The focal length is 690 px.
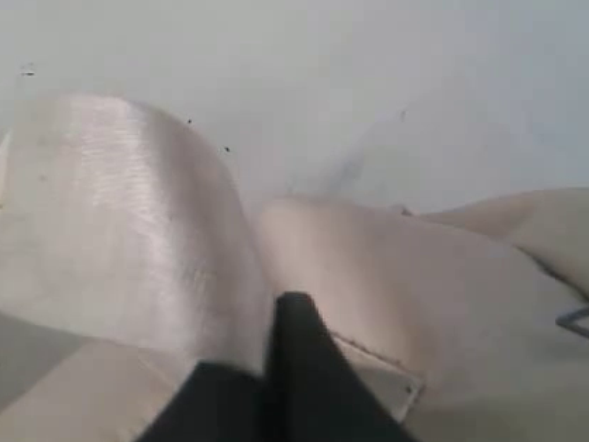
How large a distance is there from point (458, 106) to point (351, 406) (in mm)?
389

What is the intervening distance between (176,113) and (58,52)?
0.068 m

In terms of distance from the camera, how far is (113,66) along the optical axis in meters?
0.356

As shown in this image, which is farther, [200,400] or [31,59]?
[31,59]

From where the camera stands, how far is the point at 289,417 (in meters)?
0.084

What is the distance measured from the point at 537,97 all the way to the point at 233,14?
220 mm

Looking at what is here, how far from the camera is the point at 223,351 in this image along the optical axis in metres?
0.095

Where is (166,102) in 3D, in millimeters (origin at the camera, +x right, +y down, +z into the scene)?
(-68, -63, 360)

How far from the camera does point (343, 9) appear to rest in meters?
0.445

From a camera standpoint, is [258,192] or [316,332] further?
[258,192]

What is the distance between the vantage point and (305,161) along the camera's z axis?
1.251ft

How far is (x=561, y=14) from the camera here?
1.758 ft

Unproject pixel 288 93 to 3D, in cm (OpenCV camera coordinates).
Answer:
(-0.4, -7.4, 39.6)

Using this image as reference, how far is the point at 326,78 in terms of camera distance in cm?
41.4

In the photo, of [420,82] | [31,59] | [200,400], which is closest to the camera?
[200,400]

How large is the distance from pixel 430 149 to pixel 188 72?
153 mm

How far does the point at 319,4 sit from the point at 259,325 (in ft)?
1.212

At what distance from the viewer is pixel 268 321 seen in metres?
0.105

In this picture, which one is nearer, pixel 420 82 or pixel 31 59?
pixel 31 59

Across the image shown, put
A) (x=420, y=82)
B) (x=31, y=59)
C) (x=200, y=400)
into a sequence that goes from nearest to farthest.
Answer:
1. (x=200, y=400)
2. (x=31, y=59)
3. (x=420, y=82)

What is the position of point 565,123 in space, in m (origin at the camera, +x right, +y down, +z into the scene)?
(0.184, -0.067, 0.481)

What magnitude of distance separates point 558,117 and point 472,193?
110 millimetres

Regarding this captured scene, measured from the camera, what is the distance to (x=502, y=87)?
1.550 ft
